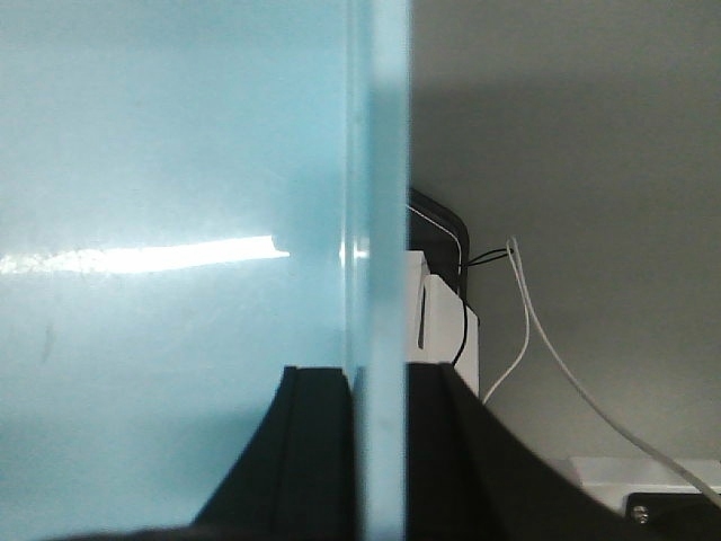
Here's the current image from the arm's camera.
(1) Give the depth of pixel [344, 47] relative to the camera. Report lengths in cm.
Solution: Roughly 18.5 cm
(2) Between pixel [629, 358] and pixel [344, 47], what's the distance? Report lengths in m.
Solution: Roughly 0.998 m
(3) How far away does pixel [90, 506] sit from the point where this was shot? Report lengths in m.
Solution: Roughly 0.177 m
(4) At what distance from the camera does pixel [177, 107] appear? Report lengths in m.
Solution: Roughly 0.167 m
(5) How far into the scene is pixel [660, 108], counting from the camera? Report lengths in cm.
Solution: Roughly 98.2 cm
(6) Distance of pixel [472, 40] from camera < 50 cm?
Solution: No
